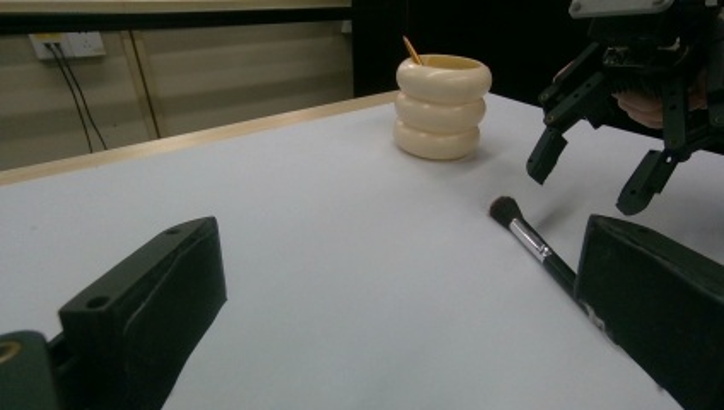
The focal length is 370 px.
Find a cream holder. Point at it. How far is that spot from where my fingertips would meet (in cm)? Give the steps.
Where the fingertips would meet: pixel (393, 230), depth ≈ 11.4 cm
Cream holder: pixel (446, 84), depth ≈ 37.1 cm
Forward = object depth − fingertip depth = 37.1 − 11.4 = 25.7 cm
Right of the fingertips ≈ 7.5 cm
Down from the fingertips ≈ -12.9 cm
Distance = √(forward² + right² + down²) = √(25.7² + 7.5² + (-12.9)²) = 29.7 cm
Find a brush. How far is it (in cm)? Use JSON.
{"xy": [506, 214], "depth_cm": 31.1}
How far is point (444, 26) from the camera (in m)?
1.11
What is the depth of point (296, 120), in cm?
57.7
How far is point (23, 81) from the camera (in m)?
1.10
